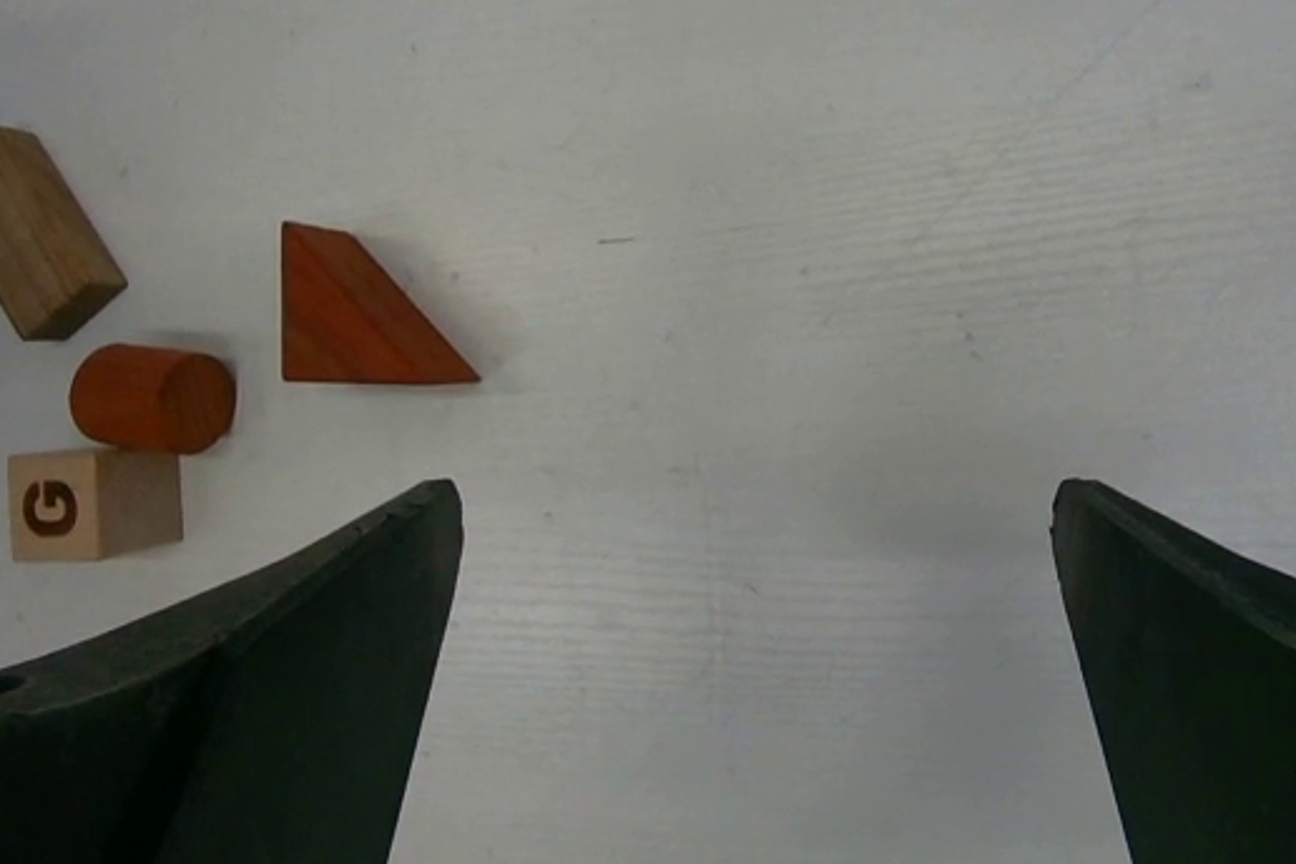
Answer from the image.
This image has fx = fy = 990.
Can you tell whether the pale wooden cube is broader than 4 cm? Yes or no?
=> no
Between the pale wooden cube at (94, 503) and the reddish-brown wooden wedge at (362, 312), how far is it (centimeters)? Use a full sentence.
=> The actual distance between the reddish-brown wooden wedge and the pale wooden cube is close to 9.4 cm.
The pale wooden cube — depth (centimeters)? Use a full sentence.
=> The pale wooden cube lies at roughly 26.0 cm from the camera.
